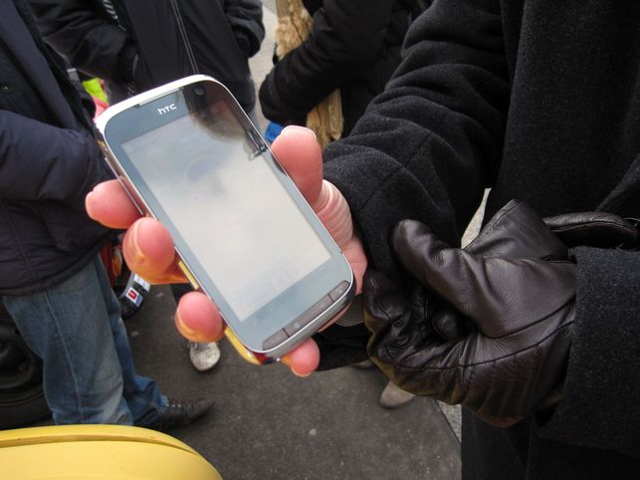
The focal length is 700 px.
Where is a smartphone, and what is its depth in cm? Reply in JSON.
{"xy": [229, 212], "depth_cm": 27.1}
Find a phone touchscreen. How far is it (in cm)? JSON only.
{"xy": [227, 206], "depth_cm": 27.1}
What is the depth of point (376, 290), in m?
0.250
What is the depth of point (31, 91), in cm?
35.7
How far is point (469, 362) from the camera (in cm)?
22.9
